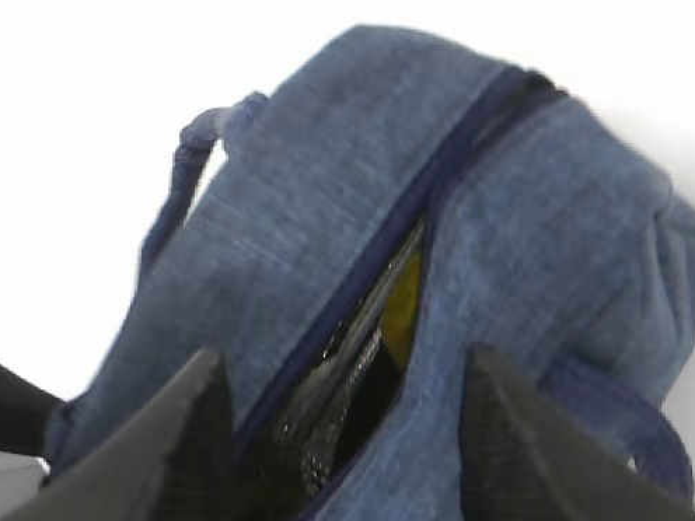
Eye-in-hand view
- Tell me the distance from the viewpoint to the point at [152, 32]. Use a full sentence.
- The distance from the camera to the point at [152, 32] is 51.1 cm.
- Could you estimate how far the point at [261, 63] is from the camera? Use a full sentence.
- The point at [261, 63] is at a depth of 45.4 cm.
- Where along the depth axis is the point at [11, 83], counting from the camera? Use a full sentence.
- Along the camera's viewing axis, the point at [11, 83] is 59.0 cm out.
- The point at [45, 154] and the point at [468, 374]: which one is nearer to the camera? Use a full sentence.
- In the comparison between the point at [45, 154] and the point at [468, 374], the closer to the camera is the point at [468, 374].
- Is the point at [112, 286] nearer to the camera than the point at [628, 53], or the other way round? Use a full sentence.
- Between the point at [628, 53] and the point at [112, 286], the one that comes first in depth is the point at [628, 53].
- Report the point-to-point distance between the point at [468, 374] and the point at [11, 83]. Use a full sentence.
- The distance from the point at [468, 374] to the point at [11, 83] is 59.5 cm.
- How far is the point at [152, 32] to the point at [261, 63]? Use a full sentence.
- The point at [261, 63] lies at a distance from the point at [152, 32] of about 11.2 cm.
